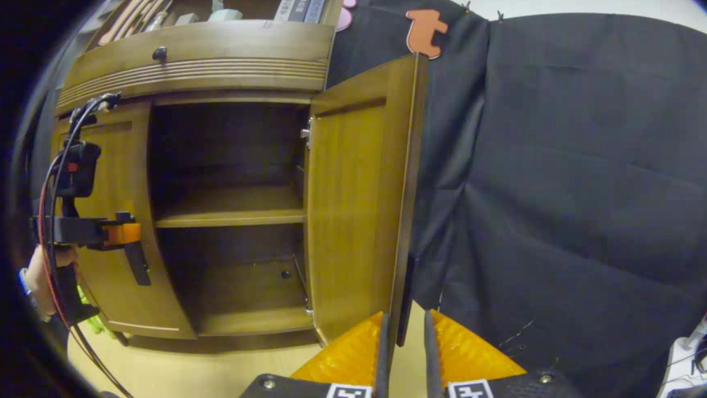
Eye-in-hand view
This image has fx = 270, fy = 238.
The distance from the camera to the point at [483, 326] is 776 mm.
The distance from the camera to the point at [242, 352] is 473 mm.
Out of the point at [446, 352] and the point at [439, 274], closest to the camera is the point at [446, 352].
The camera sees the point at [236, 204] at a depth of 493 mm.
The range from the camera to the point at [430, 76] is 870 mm.
The point at [290, 121] has a depth from the camera of 678 mm.
